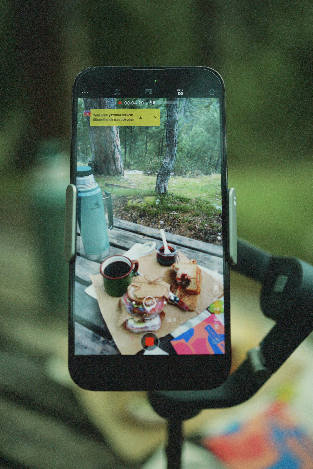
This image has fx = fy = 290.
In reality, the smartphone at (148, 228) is 8 centimetres wide.
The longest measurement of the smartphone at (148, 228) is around 15 centimetres.
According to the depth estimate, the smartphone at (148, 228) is 14 centimetres from the camera.
